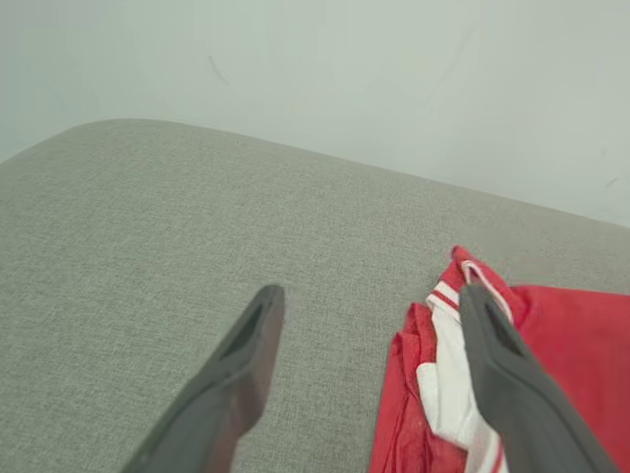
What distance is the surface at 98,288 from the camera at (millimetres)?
247

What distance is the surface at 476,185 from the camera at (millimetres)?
600

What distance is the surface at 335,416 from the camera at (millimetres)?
194

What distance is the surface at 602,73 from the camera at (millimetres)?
502

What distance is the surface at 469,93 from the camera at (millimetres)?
543

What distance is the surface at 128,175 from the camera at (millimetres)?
354

